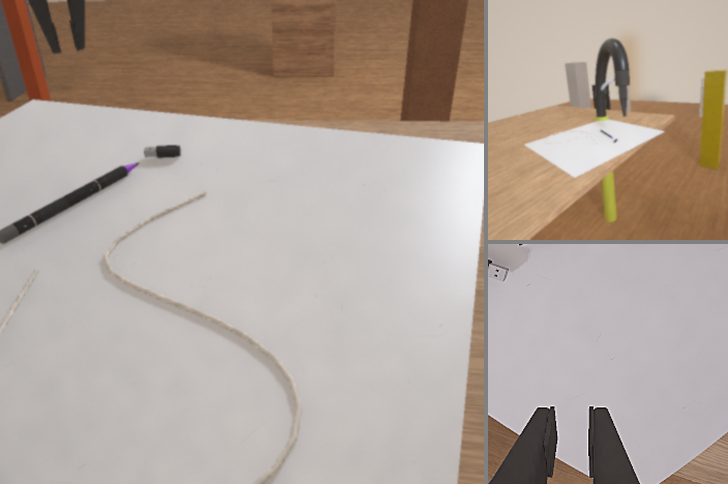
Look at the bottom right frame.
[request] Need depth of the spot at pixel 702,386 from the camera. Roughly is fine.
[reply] 25 centimetres
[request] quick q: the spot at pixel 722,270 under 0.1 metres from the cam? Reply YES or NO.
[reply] NO
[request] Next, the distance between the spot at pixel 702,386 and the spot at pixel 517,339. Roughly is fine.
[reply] 14 centimetres
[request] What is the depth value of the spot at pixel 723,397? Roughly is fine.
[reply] 25 centimetres
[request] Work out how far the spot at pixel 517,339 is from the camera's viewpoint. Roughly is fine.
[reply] 22 centimetres
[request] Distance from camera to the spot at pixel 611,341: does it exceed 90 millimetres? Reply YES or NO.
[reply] YES
